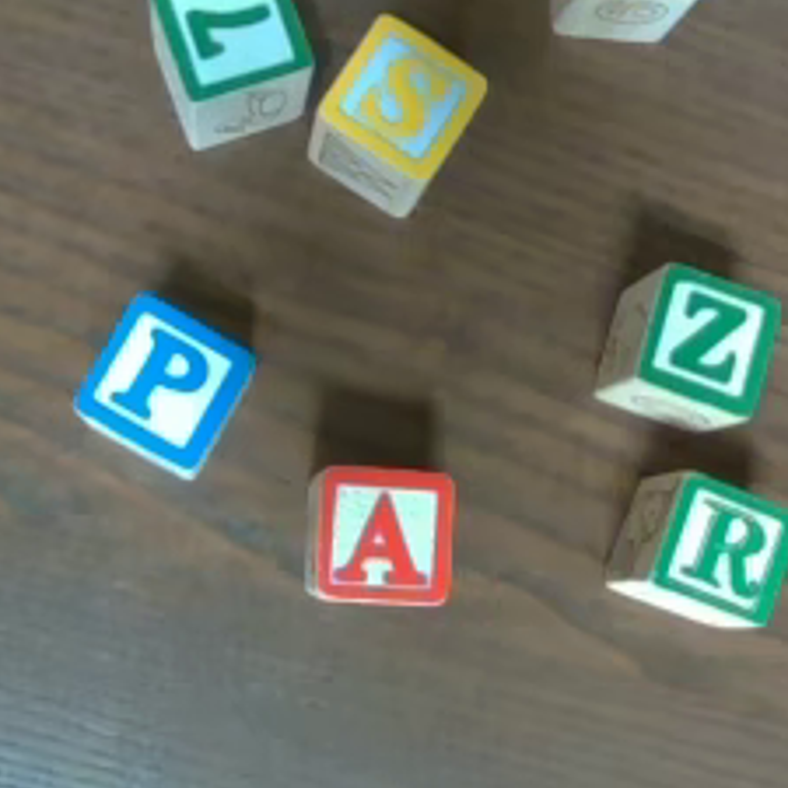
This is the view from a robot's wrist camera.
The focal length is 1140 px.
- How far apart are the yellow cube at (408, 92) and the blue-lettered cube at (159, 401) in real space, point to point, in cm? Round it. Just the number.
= 9
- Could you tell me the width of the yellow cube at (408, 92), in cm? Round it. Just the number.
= 3
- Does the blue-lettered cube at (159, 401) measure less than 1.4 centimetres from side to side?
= no
